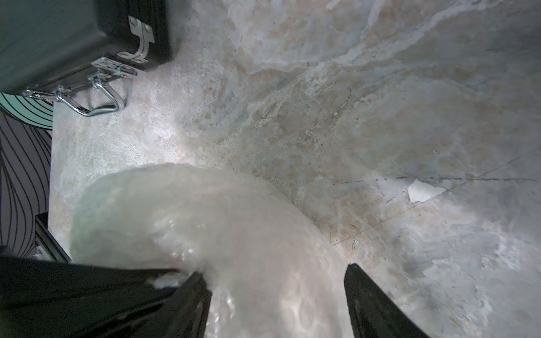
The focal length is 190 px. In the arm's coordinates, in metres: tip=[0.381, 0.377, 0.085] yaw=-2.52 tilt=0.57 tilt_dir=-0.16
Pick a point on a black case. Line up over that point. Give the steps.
Black case: at (57, 34)
Going straight down, the gripper lands at: (312, 224)
Offset right in the image ≈ -0.246 m
Offset up in the image ≈ 0.166 m
Image right, in the arm's axes = (cos(yaw), sin(yaw)) = (cos(-2.52), sin(-2.52)) = (-0.813, -0.582)
Image up, in the arm's axes = (-sin(yaw), cos(yaw)) = (0.582, -0.813)
Move = offset right × image right + offset up × image up = -0.246 × (-0.813, -0.582) + 0.166 × (0.582, -0.813) = (0.297, 0.008) m
New position = tip + move = (0.381, 0.377) + (0.297, 0.008) = (0.678, 0.385) m
Distance to move = √(0.297² + 0.008²) = 0.297 m
Lined up before moving (within 0.02 m)? 0.297 ≥ 0.02, so no
